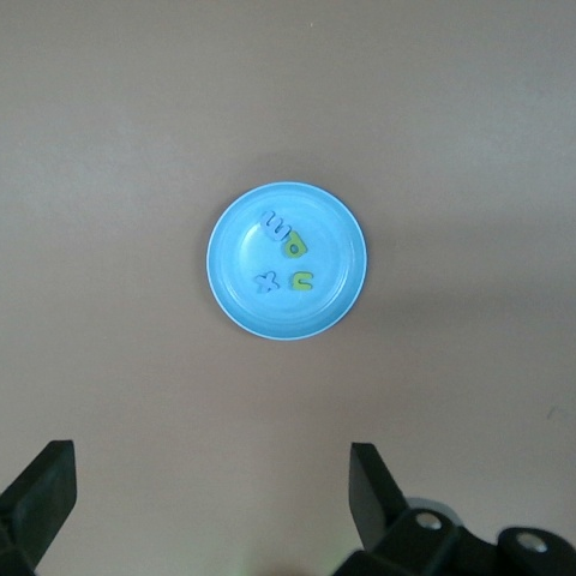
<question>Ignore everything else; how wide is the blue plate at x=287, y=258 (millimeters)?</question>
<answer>Approximately 200mm.</answer>
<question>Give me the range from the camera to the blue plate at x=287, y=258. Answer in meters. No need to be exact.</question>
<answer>Maybe 0.60m.</answer>
